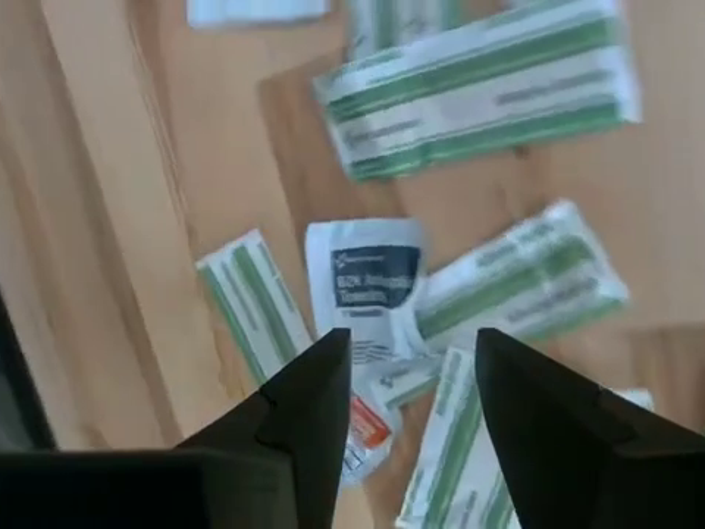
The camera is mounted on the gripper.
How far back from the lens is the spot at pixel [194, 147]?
approx. 18.2 cm
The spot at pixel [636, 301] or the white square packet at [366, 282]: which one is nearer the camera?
the spot at pixel [636, 301]
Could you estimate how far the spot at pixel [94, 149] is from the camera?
approx. 20.4 cm
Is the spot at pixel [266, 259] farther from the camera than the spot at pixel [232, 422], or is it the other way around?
the spot at pixel [266, 259]
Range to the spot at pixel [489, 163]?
approx. 13.7 cm
